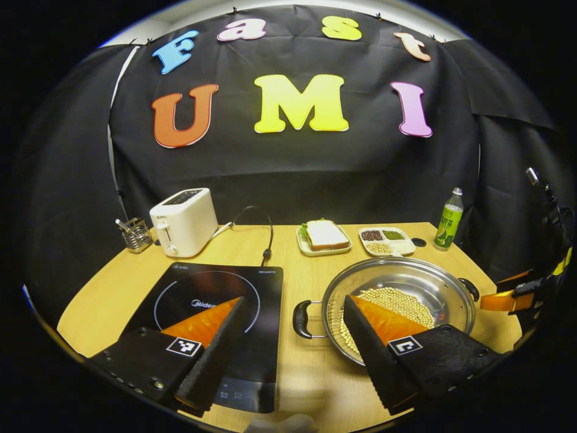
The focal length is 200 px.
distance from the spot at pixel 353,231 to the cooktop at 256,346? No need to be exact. 19 inches
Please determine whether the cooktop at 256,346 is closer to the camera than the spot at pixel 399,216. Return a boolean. true
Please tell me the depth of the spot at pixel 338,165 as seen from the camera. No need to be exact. 26 inches
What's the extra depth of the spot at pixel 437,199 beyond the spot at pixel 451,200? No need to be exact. 11 inches
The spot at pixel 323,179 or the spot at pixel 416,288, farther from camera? the spot at pixel 323,179
